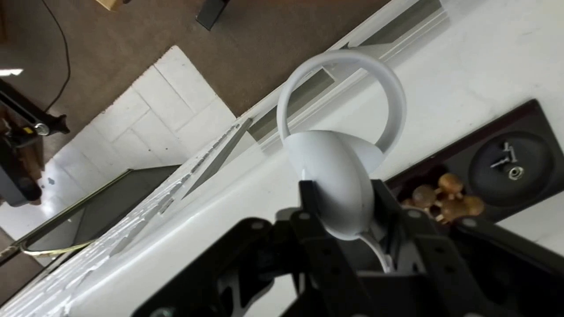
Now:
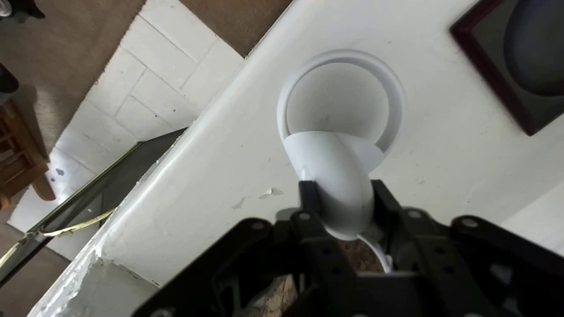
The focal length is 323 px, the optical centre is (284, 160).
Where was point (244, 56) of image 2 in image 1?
[237, 116]
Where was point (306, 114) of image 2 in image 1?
hidden
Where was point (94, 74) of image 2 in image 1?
[104, 104]
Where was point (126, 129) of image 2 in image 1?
[120, 156]
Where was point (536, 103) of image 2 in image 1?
hidden
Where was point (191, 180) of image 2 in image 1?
[136, 279]
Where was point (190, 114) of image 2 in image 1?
[180, 154]
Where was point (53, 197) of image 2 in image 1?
[38, 202]
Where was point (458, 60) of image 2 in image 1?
hidden
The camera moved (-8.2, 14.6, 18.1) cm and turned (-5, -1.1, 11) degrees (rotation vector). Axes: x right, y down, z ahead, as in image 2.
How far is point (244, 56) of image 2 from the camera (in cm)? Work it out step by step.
Match in image 1: (237, 116)
Lens distortion: small
Without the rotation = (237, 116) rotated by (5, 1.1, -11) degrees = (232, 97)
Parallax in y = 97 − 56 = 41 px
Pixels from centre = 97 − 160 = -63 px
Depth = (focal length × move down − pixels from centre × move ahead) ÷ parallax = (323 × 14.6 − (-63) × 18.1) ÷ 41 = (4715.8 − (-1140.3)) ÷ 41 = 5856.1 ÷ 41 = 142.8 cm
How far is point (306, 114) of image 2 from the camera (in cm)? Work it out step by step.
Match in image 1: hidden, so can't triangulate
Depth by eye ≈ 25.7 cm
